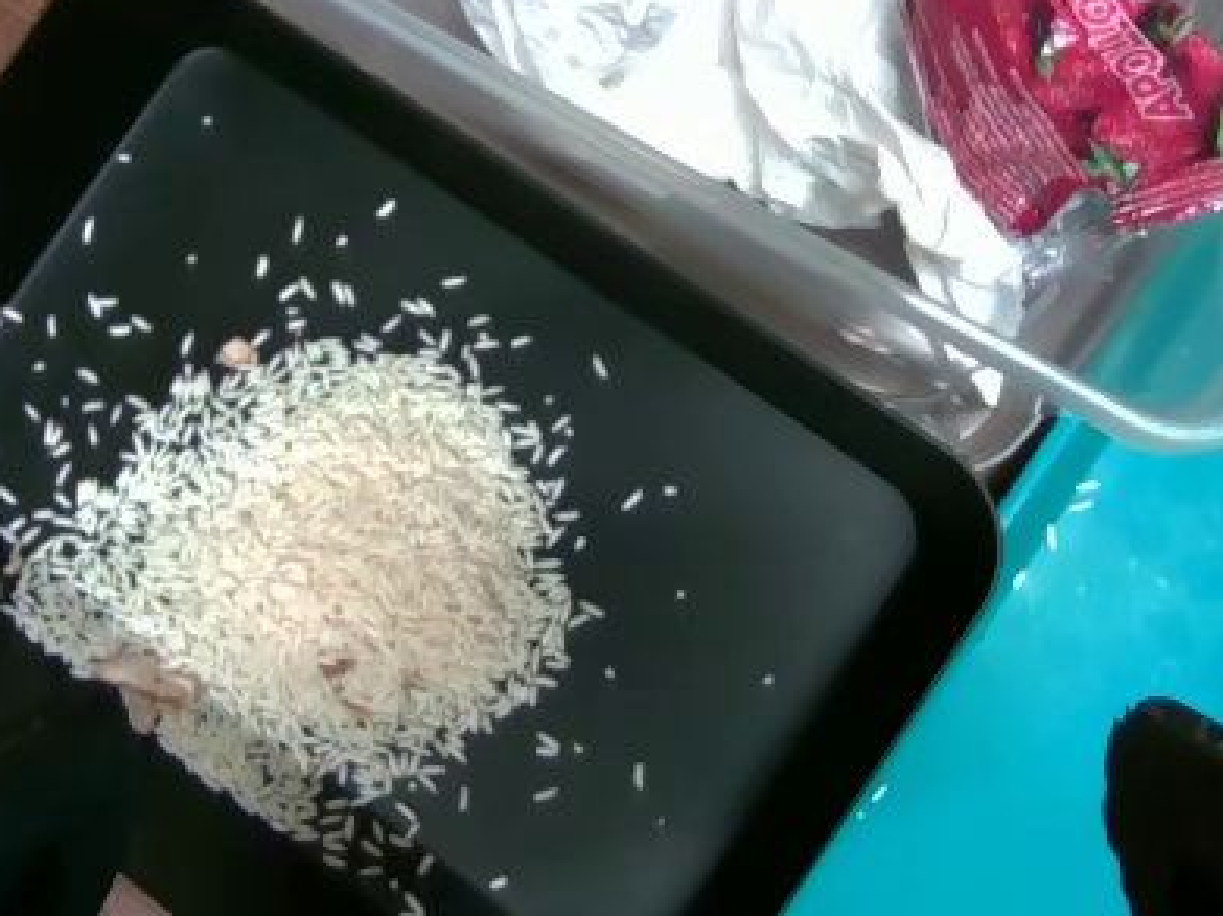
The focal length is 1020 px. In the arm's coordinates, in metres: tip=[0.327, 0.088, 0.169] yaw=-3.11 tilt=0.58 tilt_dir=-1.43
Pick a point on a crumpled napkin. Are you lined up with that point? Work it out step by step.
Crumpled napkin: pixel (566, 1)
Going straight down, the gripper lands at: (668, 590)
Offset right in the image ≈ -0.020 m
Offset up in the image ≈ 0.128 m
Image right, in the arm's axes = (cos(yaw), sin(yaw)) = (cos(-3.11), sin(-3.11)) = (-1.000, -0.032)
Image up, in the arm's axes = (-sin(yaw), cos(yaw)) = (0.032, -1.000)
Move = offset right × image right + offset up × image up = -0.020 × (-1.000, -0.032) + 0.128 × (0.032, -1.000) = (0.024, -0.127) m
Target = tip + move = (0.327, 0.088) + (0.024, -0.127) = (0.351, -0.039) m
Length of the move = √(0.024² + (-0.127)²) = 0.129 m
Lined up (within 0.02 m)? 0.129 ≥ 0.02, so no
